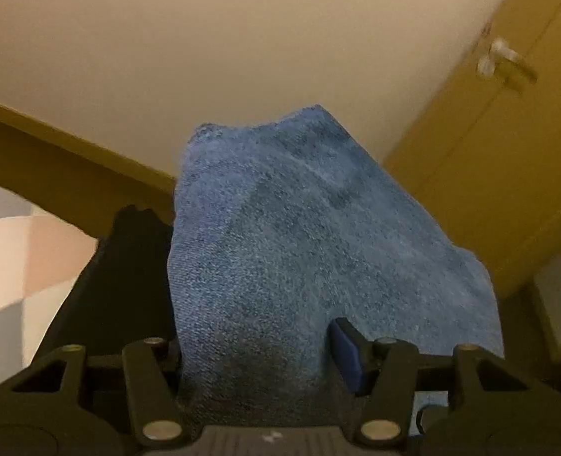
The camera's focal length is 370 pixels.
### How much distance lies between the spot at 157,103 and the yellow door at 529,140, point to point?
113.4 centimetres.

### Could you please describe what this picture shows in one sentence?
A piece of blue fabric is bunched up in front of dark gripper parts, with a pale wall and a wooden door with a handle in the background.

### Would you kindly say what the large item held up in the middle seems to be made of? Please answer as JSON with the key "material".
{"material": "denim"}

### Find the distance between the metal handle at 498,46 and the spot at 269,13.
61.2 centimetres.

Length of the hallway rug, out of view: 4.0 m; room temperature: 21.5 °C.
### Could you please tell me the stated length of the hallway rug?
It is 4.0 m.

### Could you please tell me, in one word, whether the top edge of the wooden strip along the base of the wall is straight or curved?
Straight

